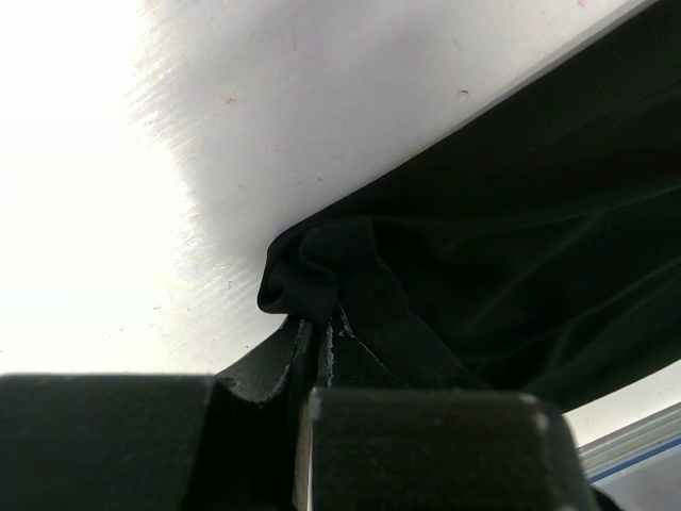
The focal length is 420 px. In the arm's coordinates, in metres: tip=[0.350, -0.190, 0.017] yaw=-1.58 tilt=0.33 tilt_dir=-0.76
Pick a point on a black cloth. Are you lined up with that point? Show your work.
Black cloth: pixel (509, 261)
Going straight down, the gripper lands at: (318, 293)
Offset right in the picture ~ 0.072 m
Offset up in the picture ~ 0.009 m
Picture right, in the arm's axes = (cos(yaw), sin(yaw)) = (cos(-1.58), sin(-1.58)) = (-0.009, -1.000)
Picture up, in the arm's axes = (-sin(yaw), cos(yaw)) = (1.000, -0.009)
Move = offset right * picture right + offset up * picture up = 0.072 * (-0.009, -1.000) + 0.009 * (1.000, -0.009) = (0.008, -0.072) m
New position = tip + move = (0.350, -0.190) + (0.008, -0.072) = (0.358, -0.262) m
Distance to move = sqrt(0.008**2 + (-0.072)**2) = 0.072 m
Lined up (within 0.02 m)? 0.072 >= 0.02, so no
